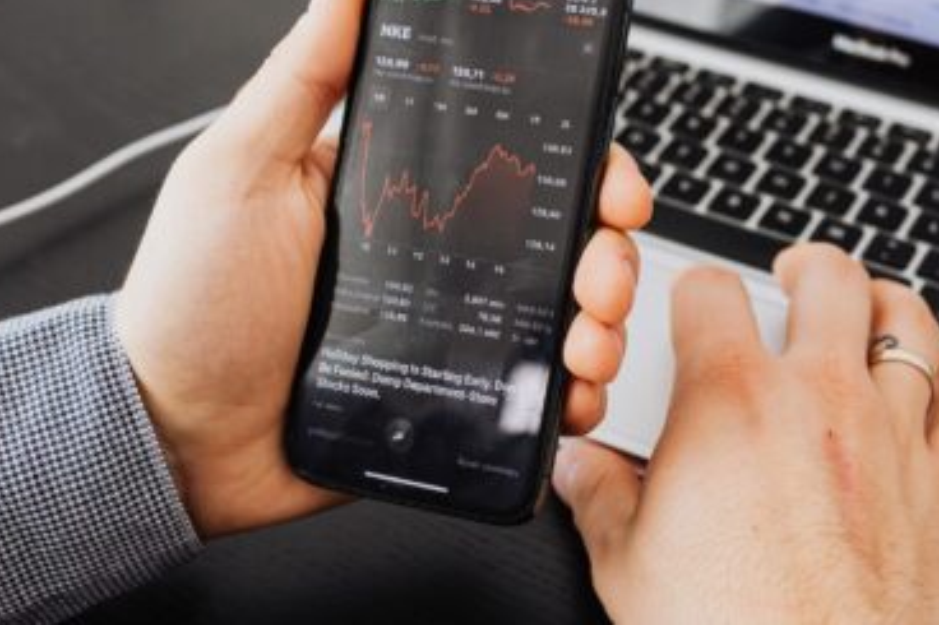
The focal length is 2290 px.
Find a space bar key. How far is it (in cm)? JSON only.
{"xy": [715, 235], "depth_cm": 73.5}
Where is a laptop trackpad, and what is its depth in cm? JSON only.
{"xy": [654, 343], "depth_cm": 69.3}
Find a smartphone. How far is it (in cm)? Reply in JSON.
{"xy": [460, 223], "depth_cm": 63.9}
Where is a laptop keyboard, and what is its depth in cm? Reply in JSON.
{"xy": [909, 210], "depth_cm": 74.4}
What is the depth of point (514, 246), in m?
0.636
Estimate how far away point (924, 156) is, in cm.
76.6
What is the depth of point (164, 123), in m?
0.781
